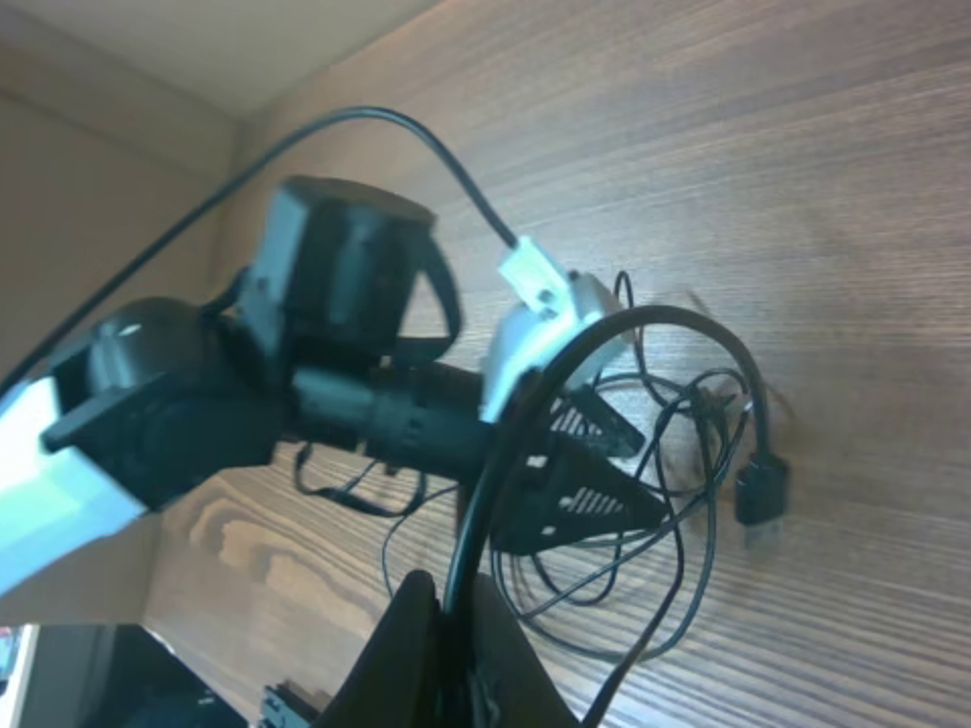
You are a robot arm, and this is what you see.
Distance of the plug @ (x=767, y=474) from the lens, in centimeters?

35.5 cm or so.

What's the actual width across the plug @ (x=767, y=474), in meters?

That'd be about 0.026 m.

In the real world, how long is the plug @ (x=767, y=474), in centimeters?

That's around 4.7 cm.

